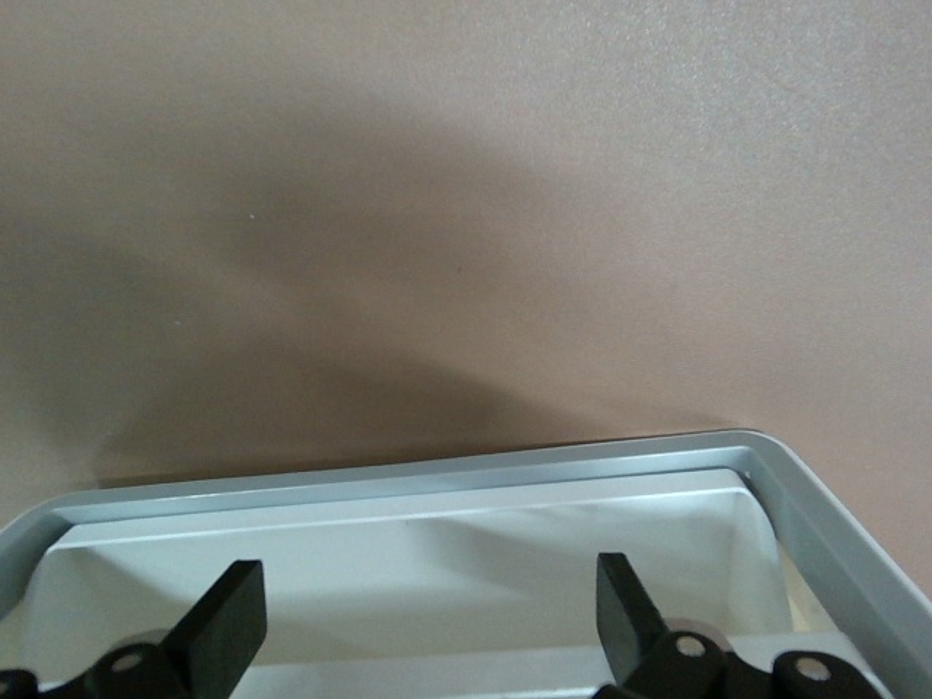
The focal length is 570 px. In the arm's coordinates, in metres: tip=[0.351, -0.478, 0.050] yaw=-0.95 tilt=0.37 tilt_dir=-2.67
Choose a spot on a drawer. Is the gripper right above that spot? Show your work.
Drawer: pixel (437, 475)
Going straight down, the gripper lands at: (443, 508)
Error right in the image ≈ -0.003 m
Error up in the image ≈ 0.007 m
Image right, in the arm's axes = (cos(yaw), sin(yaw)) = (cos(-0.95), sin(-0.95)) = (0.582, -0.813)
Image up, in the arm's axes = (-sin(yaw), cos(yaw)) = (0.813, 0.582)
Move = error right · image right + error up · image up = -0.003 · (0.582, -0.813) + 0.007 · (0.813, 0.582) = (0.004, 0.007) m
Goal = tip + move = (0.351, -0.478) + (0.004, 0.007) = (0.355, -0.471) m
Length of the move = √(0.004² + 0.007²) = 0.008 m
Lined up (within 0.02 m)? 0.008 < 0.02, so yes
